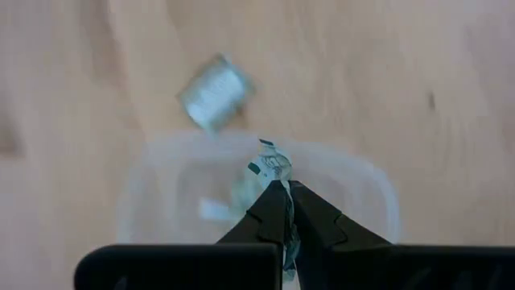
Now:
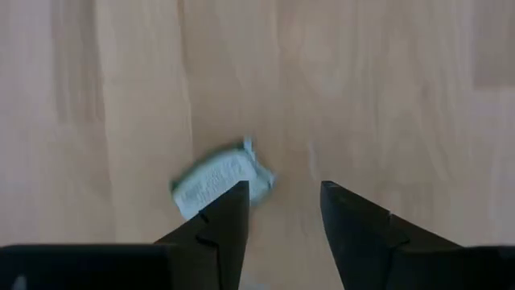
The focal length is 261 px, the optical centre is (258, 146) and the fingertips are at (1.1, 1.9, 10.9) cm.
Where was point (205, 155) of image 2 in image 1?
[198, 71]
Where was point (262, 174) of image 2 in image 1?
[243, 78]
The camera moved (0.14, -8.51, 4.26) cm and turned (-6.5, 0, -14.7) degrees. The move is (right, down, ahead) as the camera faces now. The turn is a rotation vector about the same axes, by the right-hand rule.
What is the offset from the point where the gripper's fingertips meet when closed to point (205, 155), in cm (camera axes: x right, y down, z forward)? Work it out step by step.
In image 1: (198, 71)
Lens distortion: small
Corrected for the turn = (198, 71) rotated by (6.5, 0, 14.7) degrees = (221, 24)
Parallax in y = 24 - 155 = -131 px
Pixels from centre = 24 - 146 = -122 px
Depth = (focal length * move down - pixels from centre * move ahead) / parallax = (261 * (-8.51) - (-122) * 4.26) / (-131) = (-2221.11 - (-519.72)) / (-131) = -1701.39 / (-131) = 13.0 cm
Right of the camera = (x - centre x) * depth / focal length = (205 - 258) * 13.0 / 261 = -2.6 cm
Down from the camera = (y - centre y) * depth / focal length = (155 - 146) * 13.0 / 261 = 0.4 cm
From the fingertips = (right, down, depth) - fingertips = (-2.6, 0.4, 13.0) - (1.1, 1.9, 10.9) = (-3.7, -1.5, 2.1) cm
Between the fingers? no
